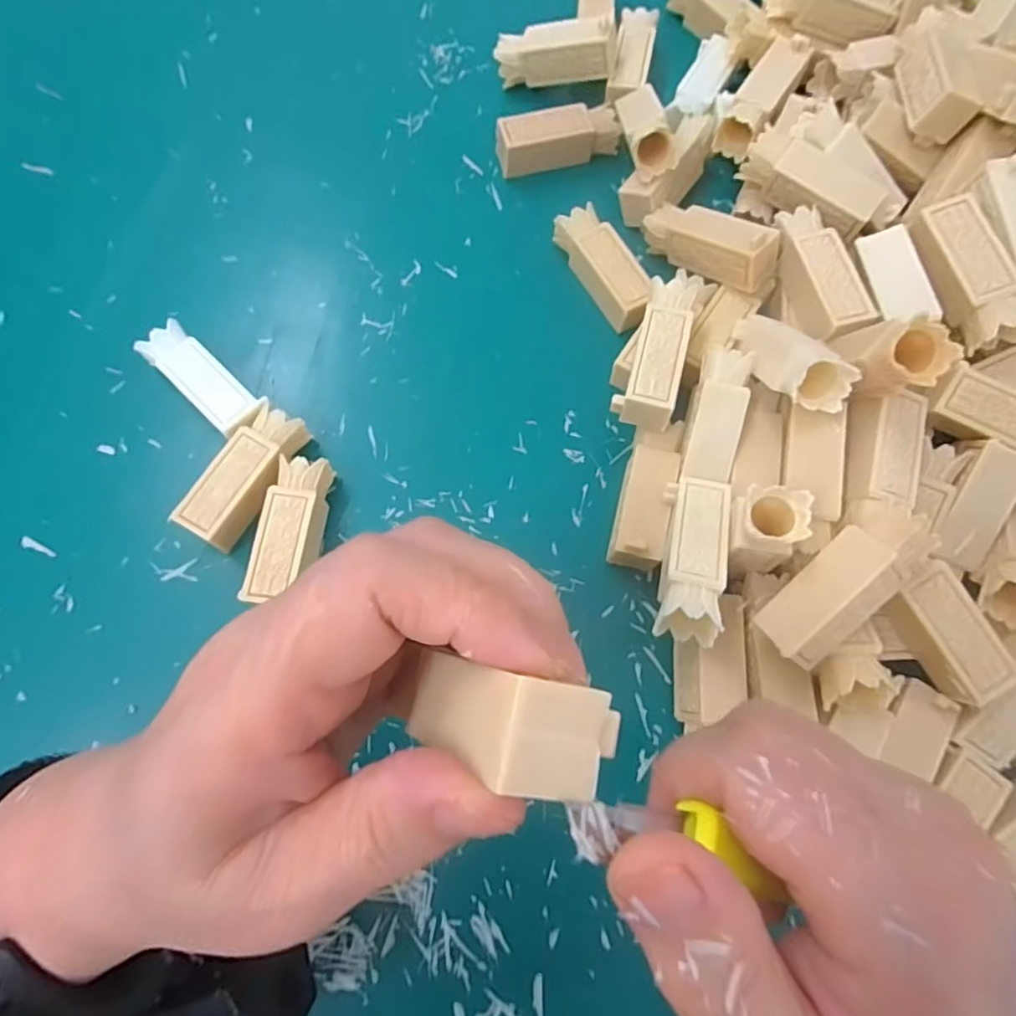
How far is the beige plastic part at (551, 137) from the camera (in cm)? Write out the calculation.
Edge pixels: (496, 150), (620, 125)
True size: about 6.5 cm
Size in pixels = sqrt((620 - 496)^2 + (150 - 125)^2) = 126 px
Focal length: about 610 px
Depth = focal length * true size / size in pixels = 610 * 6.5 / 126 = 31.5 cm
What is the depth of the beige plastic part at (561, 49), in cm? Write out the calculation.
Edge pixels: (493, 57), (614, 42)
True size: about 6.4 cm
Size in pixels = sqrt((614 - 493)^2 + (57 - 42)^2) = 122 px
Depth = focal length * true size / size in pixels = 610 * 6.4 / 122 = 32.0 cm
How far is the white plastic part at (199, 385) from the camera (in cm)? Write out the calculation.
Edge pixels: (150, 330), (252, 421)
True size: about 6.0 cm
Size in pixels = sqrt((252 - 150)^2 + (421 - 330)^2) = 137 px
Depth = focal length * true size / size in pixels = 610 * 6.0 / 137 = 26.7 cm
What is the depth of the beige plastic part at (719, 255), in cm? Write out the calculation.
Edge pixels: (643, 223), (775, 266)
True size: about 6.4 cm
Size in pixels = sqrt((775 - 643)^2 + (266 - 223)^2) = 139 px
Depth = focal length * true size / size in pixels = 610 * 6.4 / 139 = 28.1 cm
